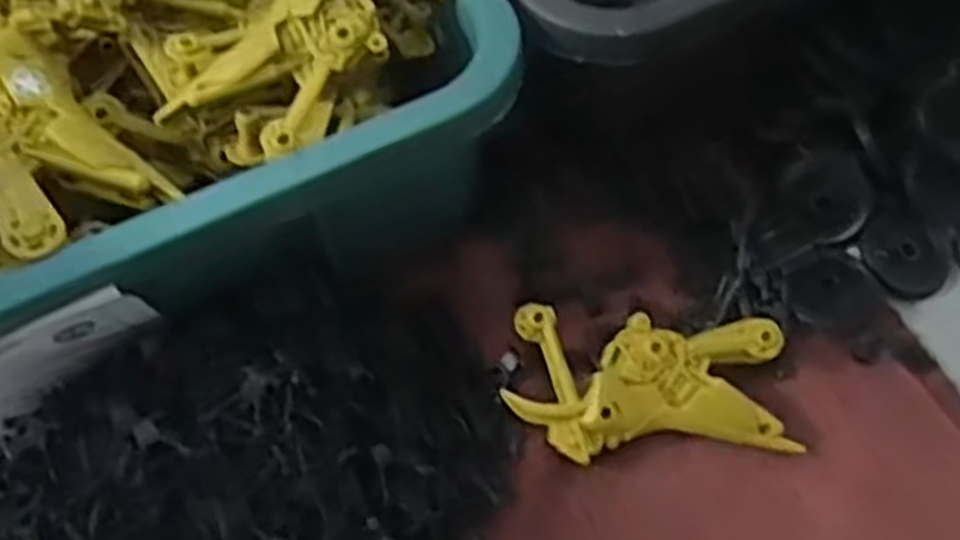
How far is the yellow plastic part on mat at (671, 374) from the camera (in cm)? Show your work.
Edges: (504, 402), (777, 418)
Physical size ~ 9.9 cm
Apparent size = sqrt((777 - 504)**2 + (418 - 402)**2) = 273 px
Focal length ~ 920 px
Distance from the camera = focal length * physical size / apparent size = 920 * 9.9 / 273 = 33.4 cm
